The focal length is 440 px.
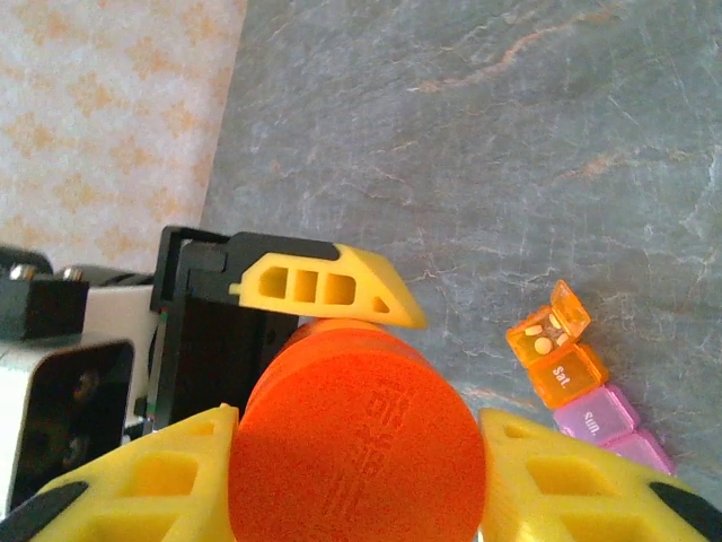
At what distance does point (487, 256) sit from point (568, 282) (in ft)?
0.207

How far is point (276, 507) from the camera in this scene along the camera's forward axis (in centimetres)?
6.9

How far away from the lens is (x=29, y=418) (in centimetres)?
10.1

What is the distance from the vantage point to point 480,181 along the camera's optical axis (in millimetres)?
346

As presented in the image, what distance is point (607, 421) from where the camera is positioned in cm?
25.4

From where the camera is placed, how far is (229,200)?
631mm

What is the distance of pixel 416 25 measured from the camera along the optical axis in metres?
0.396

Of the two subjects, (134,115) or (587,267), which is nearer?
(587,267)

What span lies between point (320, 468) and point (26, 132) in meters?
0.700

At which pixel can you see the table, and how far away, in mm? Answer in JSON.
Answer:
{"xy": [508, 136], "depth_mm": 330}

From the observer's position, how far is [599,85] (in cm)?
28.5

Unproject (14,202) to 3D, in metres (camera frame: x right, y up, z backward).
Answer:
(-0.480, 0.088, -0.596)

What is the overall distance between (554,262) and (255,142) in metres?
0.428

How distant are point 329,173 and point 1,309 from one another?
15.16 inches

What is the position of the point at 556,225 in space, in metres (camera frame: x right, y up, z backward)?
(0.131, 0.029, -0.302)

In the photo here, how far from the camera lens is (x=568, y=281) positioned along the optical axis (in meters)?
0.295

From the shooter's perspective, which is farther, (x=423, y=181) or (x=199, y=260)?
(x=423, y=181)

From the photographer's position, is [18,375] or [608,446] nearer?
[18,375]
